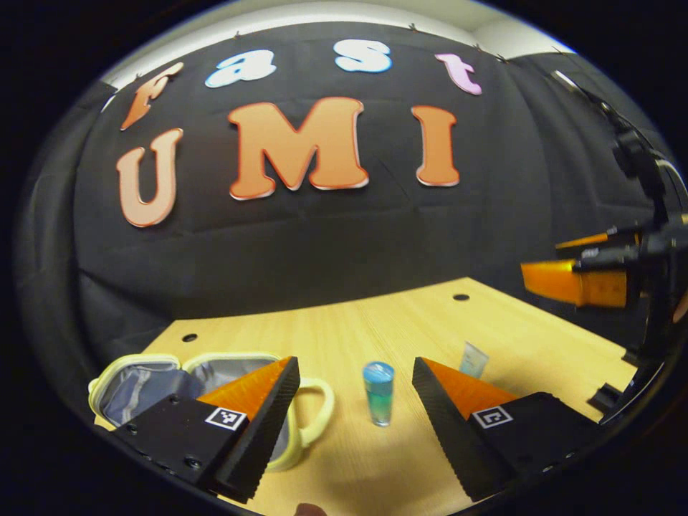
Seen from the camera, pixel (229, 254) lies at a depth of 614 mm.
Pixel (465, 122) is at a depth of 498 mm.
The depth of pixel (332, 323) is 611 mm.
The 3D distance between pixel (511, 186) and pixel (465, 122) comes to 255 mm.
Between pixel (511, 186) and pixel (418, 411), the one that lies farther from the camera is pixel (511, 186).
